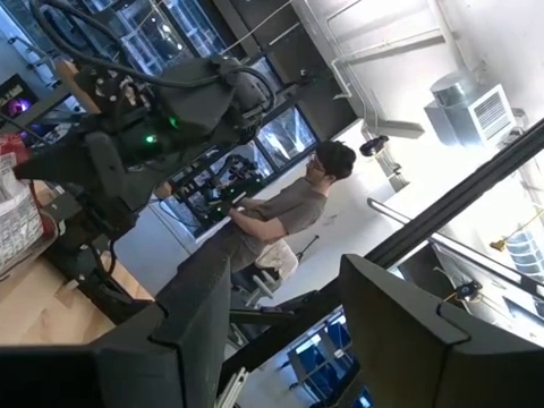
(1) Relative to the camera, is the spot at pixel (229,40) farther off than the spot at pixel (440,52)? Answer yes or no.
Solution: yes
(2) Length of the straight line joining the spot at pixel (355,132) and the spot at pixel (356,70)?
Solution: 0.84 m
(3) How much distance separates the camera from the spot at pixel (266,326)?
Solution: 0.70 m
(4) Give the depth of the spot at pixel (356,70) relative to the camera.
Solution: 4.78 m
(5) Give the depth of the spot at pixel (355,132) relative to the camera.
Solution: 5.24 m
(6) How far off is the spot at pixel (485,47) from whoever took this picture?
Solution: 2.95 m
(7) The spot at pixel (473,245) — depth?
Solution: 3.99 m
